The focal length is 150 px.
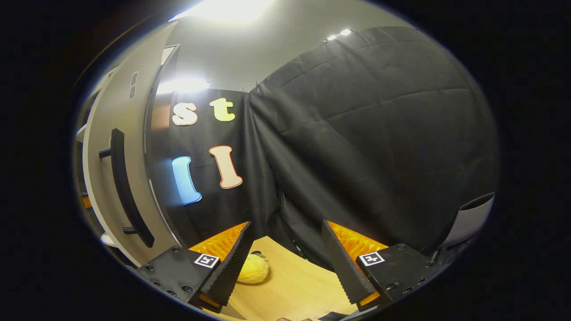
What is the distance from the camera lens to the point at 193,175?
685mm

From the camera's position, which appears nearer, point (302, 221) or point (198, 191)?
point (198, 191)

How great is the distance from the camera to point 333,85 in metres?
0.576

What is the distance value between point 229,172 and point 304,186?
0.498m

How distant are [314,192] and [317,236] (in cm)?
37.6

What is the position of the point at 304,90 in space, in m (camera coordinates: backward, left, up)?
(-0.714, -0.107, 0.488)

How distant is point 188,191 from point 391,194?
997mm

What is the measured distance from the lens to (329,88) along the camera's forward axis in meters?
0.596

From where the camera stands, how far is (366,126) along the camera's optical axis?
51.2 centimetres

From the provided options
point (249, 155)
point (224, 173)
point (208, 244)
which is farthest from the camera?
point (249, 155)

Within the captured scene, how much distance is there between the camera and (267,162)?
1.070 metres

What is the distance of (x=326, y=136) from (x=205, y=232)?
0.928 m

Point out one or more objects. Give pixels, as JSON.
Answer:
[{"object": "wooden table", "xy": [295, 285]}]

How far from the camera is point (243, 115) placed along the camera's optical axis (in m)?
1.122

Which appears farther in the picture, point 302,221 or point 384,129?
point 302,221

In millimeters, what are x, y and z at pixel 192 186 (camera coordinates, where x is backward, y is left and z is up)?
(-655, 519, -140)

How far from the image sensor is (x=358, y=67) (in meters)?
0.446

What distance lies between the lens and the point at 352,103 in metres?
0.531
